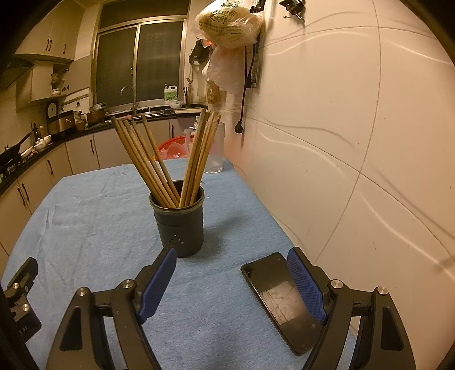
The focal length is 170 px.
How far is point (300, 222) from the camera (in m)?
0.436
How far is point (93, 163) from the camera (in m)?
1.242
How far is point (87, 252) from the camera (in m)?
0.242
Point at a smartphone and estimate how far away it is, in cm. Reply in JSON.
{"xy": [280, 302], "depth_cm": 19.3}
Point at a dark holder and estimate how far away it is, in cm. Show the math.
Location: (180, 225)
Endpoints: (157, 226), (203, 219)
Span in pixels = √((203 − 157)² + (226 − 219)²) = 47 px
True span ≈ 6.8 cm
Depth = focal length × true span ÷ span in pixels = 170 × 6.8 ÷ 47 = 24.6 cm
